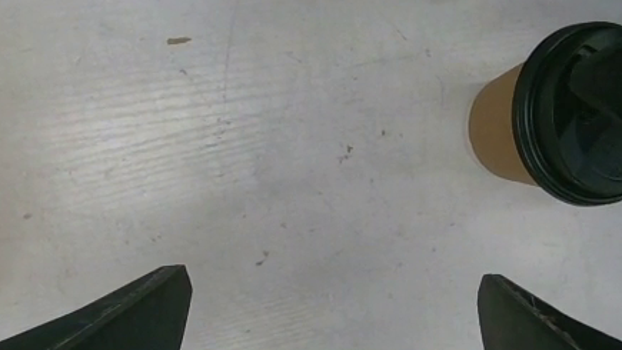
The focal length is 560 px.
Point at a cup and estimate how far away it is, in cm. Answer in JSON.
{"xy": [496, 129], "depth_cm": 31.3}
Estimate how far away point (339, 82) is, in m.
0.33
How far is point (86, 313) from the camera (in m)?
0.11
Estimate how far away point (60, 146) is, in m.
0.30
